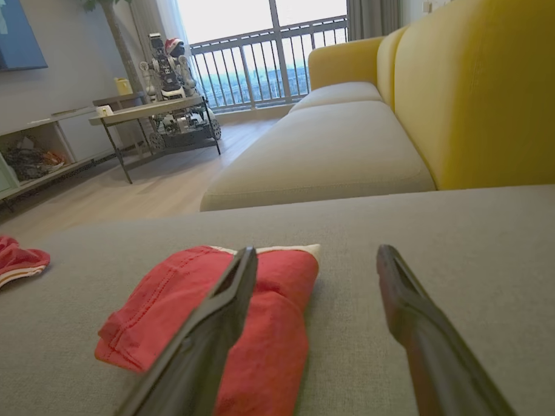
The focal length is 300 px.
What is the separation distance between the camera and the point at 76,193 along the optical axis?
2314 mm

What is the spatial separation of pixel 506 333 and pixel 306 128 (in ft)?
3.247

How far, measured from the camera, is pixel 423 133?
77.4 cm

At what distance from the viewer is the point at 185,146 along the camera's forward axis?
2863 millimetres

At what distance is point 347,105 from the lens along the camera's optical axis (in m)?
1.456

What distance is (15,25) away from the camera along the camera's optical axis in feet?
7.969

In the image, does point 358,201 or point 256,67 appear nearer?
point 358,201

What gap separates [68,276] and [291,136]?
754 mm

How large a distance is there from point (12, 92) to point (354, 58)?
8.865 ft

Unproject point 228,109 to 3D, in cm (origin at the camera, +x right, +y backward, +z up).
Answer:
(-65.6, -428.1, 134.0)

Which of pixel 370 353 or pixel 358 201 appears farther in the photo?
pixel 358 201

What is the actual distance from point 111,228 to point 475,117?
0.678 metres

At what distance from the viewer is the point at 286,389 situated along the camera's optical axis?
0.188m

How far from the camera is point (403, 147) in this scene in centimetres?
76.3

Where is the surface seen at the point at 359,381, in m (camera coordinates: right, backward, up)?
(0.057, -0.195, -0.121)

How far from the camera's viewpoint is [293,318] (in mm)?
222

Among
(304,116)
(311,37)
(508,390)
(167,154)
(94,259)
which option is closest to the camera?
(508,390)
